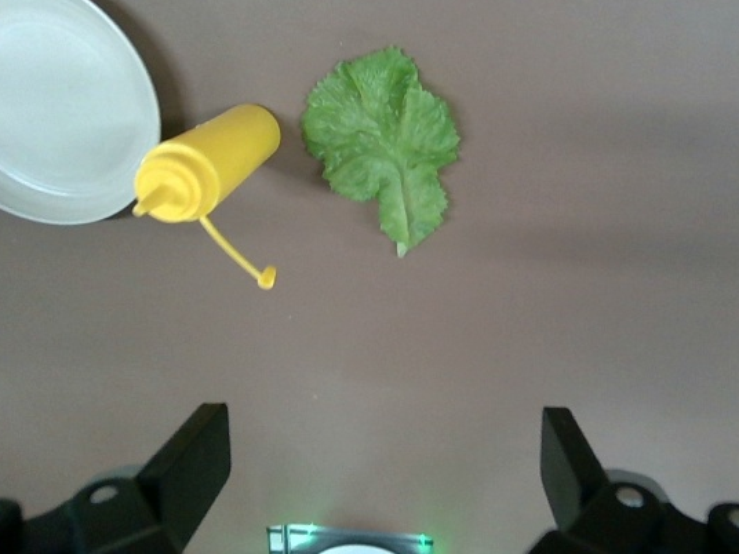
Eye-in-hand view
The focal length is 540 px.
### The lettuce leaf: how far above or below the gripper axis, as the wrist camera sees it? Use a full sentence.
In the eye-in-hand camera, the up/down gap between the gripper's aim and the lettuce leaf is 9.5 centimeters up.

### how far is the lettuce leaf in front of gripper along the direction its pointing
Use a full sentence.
The lettuce leaf lies ahead of the gripper tips, along the gripper axis, by 26.5 centimeters.

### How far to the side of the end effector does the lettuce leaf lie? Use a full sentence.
The off-center distance of the lettuce leaf from the gripper centerline is 1.8 centimeters to the left.

